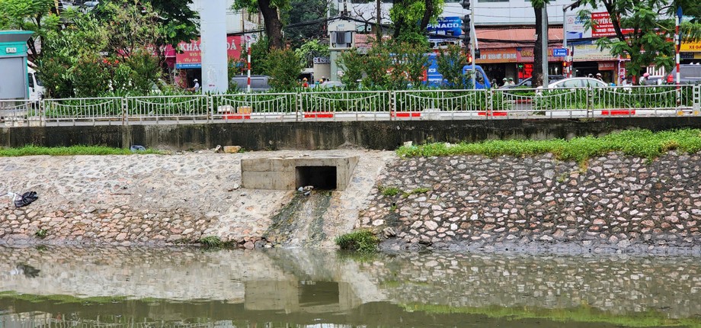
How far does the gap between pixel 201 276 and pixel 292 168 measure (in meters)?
4.60

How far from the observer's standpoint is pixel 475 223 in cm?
1543

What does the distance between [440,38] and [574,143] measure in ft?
91.0

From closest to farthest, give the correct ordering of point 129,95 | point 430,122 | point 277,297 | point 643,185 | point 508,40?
point 277,297
point 643,185
point 430,122
point 129,95
point 508,40

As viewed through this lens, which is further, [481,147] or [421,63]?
[421,63]

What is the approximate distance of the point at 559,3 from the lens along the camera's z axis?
4366cm

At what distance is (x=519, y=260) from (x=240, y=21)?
131ft

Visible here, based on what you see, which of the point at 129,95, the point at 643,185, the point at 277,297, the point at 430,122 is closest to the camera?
the point at 277,297

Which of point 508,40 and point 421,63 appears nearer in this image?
point 421,63

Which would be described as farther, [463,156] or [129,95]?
[129,95]

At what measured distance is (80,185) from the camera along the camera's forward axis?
18328 millimetres

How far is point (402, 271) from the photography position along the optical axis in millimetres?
13430

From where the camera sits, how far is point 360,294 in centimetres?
1205

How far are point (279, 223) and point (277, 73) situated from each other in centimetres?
768

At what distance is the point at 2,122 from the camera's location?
71.2 ft

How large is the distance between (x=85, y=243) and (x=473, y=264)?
295 inches

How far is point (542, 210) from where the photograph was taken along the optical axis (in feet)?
50.5

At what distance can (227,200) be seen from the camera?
679 inches

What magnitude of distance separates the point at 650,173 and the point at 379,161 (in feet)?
17.9

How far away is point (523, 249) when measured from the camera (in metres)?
14.6

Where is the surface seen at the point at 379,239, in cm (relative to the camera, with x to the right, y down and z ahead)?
(52, 134, 1533)

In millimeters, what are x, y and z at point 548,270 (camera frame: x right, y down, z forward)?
(2994, 1603, 13102)

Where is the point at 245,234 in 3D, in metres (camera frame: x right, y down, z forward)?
(-1.94, 1.30, 16.06)
